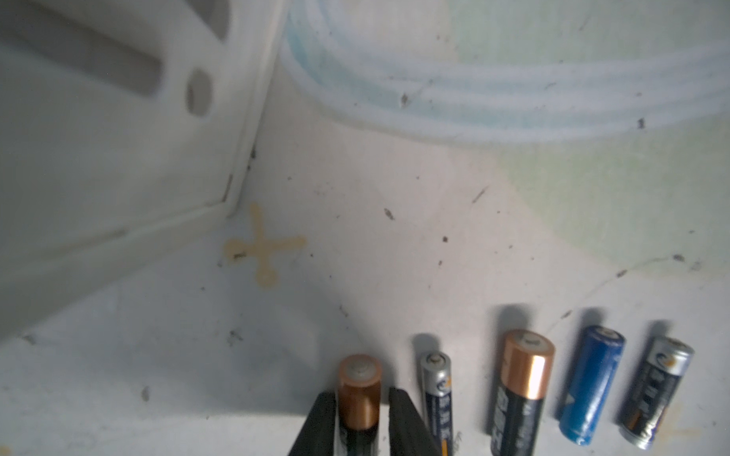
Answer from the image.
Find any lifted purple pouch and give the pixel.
No lifted purple pouch in view, so I can't say.

